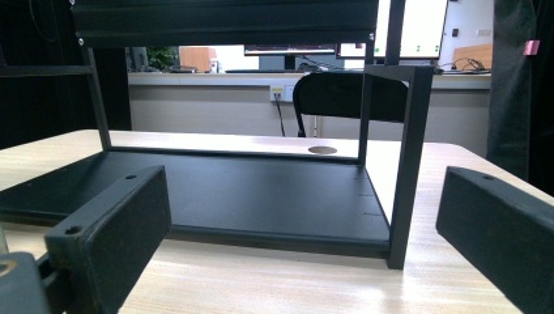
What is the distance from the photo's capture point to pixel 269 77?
160.4cm

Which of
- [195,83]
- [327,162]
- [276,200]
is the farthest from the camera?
[195,83]

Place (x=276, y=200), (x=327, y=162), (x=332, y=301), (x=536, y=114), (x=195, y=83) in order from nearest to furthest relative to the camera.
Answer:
(x=332, y=301)
(x=276, y=200)
(x=327, y=162)
(x=536, y=114)
(x=195, y=83)

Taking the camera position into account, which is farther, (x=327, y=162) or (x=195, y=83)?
(x=195, y=83)

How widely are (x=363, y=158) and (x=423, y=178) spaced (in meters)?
0.11

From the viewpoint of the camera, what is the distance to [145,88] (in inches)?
68.08

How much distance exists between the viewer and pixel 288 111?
1642 mm

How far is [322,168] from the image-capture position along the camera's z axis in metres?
0.34

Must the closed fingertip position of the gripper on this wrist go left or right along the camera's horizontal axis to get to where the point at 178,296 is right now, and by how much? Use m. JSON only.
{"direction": "left", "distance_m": 0.068}

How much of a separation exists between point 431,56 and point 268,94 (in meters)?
1.02

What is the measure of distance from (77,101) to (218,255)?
149.6cm

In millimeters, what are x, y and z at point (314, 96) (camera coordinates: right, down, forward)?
(139, -225, 1058)

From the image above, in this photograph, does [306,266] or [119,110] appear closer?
[306,266]

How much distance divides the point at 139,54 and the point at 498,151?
87.55 inches

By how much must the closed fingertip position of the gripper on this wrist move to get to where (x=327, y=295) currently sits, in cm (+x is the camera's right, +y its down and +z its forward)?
(2.1, 7.6, 5.8)

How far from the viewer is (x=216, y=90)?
1.67 m

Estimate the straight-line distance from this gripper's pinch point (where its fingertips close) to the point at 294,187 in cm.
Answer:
17.2

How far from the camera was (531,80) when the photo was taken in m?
1.15

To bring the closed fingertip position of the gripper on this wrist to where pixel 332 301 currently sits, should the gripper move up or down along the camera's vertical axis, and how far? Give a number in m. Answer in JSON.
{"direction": "down", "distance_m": 0.078}

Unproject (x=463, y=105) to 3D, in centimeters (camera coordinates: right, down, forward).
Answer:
(96.4, -26.6, 146.2)

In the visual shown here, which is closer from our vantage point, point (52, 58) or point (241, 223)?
point (241, 223)

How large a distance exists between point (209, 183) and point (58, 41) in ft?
4.87

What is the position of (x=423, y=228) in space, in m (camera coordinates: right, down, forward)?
(0.128, 0.062, 0.247)

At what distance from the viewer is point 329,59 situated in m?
2.00

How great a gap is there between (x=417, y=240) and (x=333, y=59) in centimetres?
194.1

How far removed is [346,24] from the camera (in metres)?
0.28

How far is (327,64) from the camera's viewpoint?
2.00 metres
